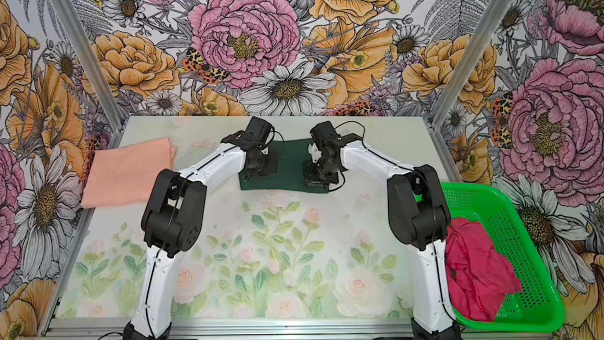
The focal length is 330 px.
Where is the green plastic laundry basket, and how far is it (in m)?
(539, 307), 0.784 m
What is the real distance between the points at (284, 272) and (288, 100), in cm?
60.7
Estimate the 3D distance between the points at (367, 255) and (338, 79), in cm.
58.0
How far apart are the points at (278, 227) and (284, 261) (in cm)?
10.5
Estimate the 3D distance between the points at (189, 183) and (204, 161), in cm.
7.9
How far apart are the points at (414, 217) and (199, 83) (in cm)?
82.3
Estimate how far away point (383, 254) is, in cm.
91.4
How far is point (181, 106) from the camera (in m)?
1.23
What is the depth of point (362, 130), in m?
0.82
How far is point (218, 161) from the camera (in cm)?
67.9
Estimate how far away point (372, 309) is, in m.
0.83
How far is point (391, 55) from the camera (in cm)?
107.4
